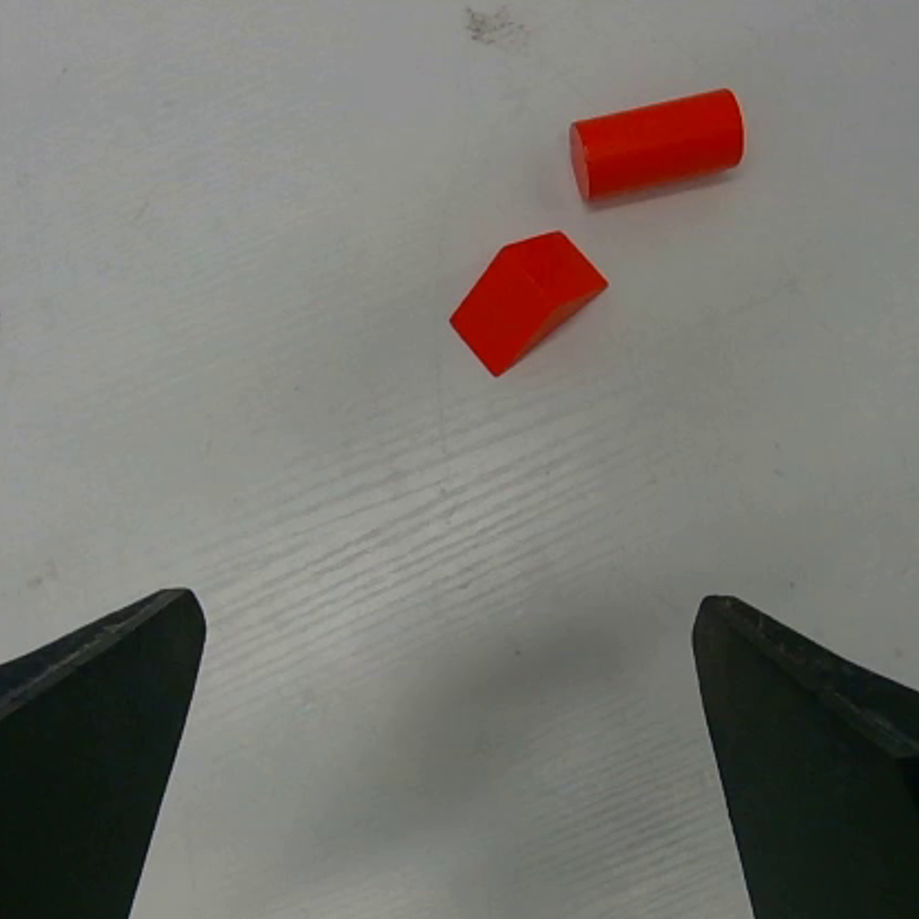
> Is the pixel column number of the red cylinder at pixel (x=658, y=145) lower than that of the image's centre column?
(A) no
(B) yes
A
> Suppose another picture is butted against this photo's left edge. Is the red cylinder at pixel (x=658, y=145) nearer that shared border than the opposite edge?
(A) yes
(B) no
B
